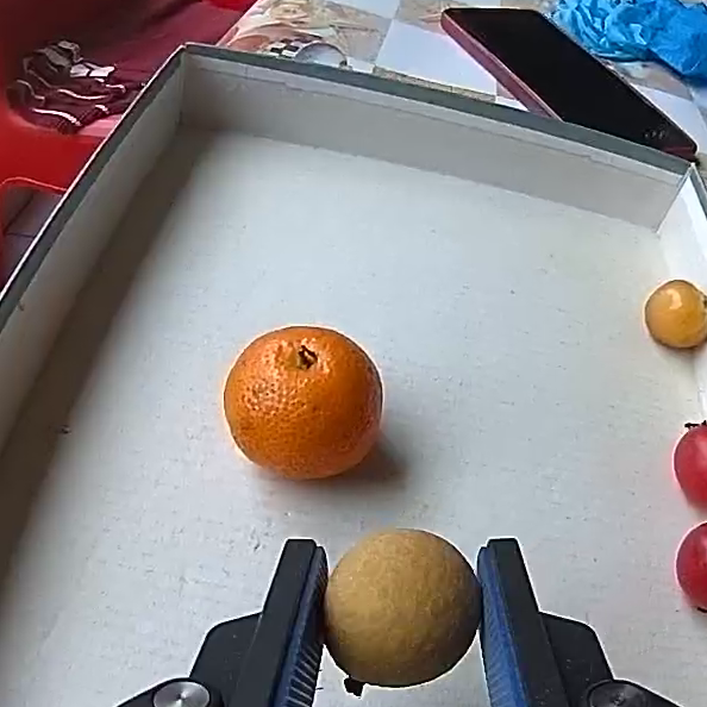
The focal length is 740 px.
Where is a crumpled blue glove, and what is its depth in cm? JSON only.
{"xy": [669, 36], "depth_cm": 41.6}
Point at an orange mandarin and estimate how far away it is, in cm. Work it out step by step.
Location: (301, 400)
Opposite edges: (221, 403), (382, 403)
Size in the image = 382 - 221 = 161 px
Real size ≈ 3.7 cm
Depth = focal length * real size / size in the image = 740 * 3.7 / 161 = 17.0 cm
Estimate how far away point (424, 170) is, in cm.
28.4
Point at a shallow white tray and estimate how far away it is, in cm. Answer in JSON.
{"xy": [444, 106], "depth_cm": 26.6}
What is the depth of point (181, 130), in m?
0.27
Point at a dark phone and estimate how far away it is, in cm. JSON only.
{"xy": [568, 77], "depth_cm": 36.4}
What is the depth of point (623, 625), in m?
0.17
